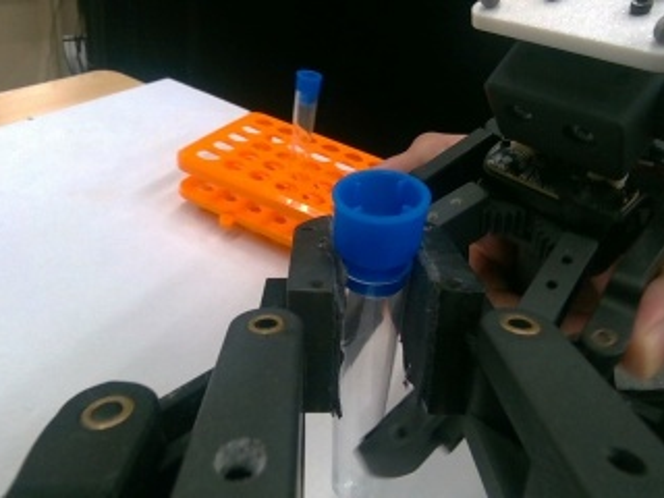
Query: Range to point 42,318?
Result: 9.7 inches
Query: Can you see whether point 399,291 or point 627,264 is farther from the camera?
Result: point 627,264
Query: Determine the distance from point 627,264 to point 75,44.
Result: 74.0 inches
